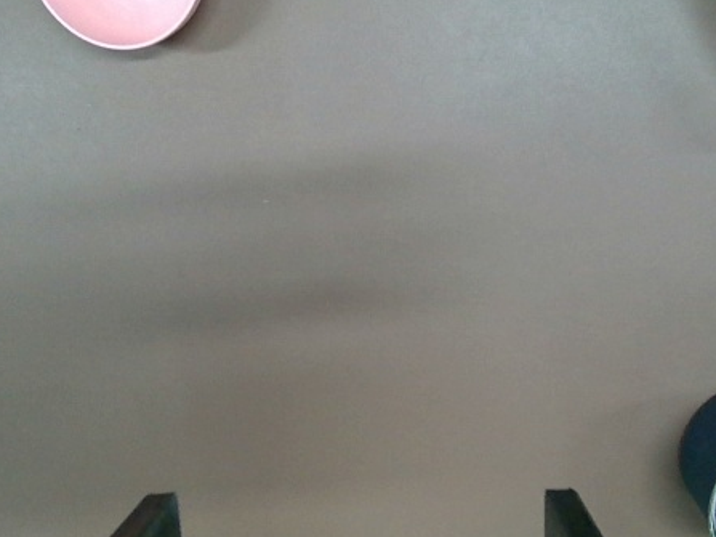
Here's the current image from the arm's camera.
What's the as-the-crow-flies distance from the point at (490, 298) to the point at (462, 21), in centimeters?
24.7
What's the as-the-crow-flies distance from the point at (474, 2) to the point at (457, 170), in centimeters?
14.1
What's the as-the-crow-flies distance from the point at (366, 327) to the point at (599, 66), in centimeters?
31.4
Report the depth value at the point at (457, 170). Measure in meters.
0.550
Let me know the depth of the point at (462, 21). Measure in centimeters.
51.7
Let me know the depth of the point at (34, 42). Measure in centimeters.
56.6
